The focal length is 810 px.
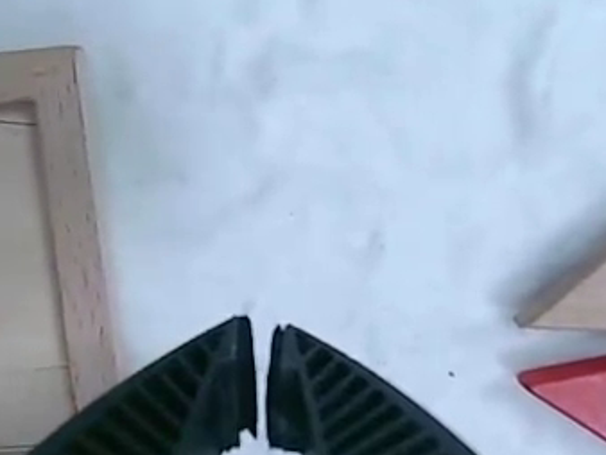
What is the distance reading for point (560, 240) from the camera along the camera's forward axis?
0.549 ft

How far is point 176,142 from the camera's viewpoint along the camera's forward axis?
0.166 meters

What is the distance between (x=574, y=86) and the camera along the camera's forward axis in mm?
162

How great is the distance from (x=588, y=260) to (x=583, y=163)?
0.019 metres

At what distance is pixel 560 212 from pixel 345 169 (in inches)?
1.73

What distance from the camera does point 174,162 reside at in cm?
16.7

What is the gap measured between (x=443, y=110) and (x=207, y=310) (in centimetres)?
6.4

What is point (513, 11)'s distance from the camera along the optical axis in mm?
160

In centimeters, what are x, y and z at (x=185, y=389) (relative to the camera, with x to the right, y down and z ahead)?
(-1.7, 2.3, 11.5)

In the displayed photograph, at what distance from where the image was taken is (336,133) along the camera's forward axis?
165 millimetres

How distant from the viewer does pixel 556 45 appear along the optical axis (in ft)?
0.527

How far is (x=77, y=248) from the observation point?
0.553 feet

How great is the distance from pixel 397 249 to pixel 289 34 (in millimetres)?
49

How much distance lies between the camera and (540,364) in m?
0.172

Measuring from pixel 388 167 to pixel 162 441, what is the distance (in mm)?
83

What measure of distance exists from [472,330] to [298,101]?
6.0 centimetres

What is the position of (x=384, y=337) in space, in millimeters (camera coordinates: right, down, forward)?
(17, 23, 172)

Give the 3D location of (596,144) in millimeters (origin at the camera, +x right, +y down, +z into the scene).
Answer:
(58, -17, 164)
